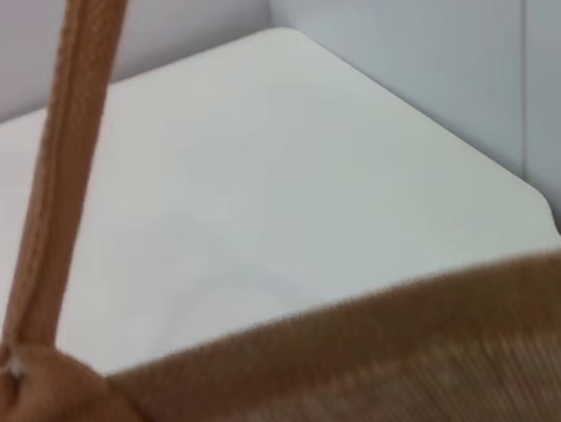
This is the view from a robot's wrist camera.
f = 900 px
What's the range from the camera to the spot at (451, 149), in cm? It's about 66 cm away.
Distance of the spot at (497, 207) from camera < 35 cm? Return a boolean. False
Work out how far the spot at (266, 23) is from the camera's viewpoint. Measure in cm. 88 cm from the camera.
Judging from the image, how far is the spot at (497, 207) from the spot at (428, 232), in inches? Estimated: 2 in.
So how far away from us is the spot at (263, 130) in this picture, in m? Around 0.72 m.
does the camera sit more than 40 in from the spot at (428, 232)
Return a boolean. False
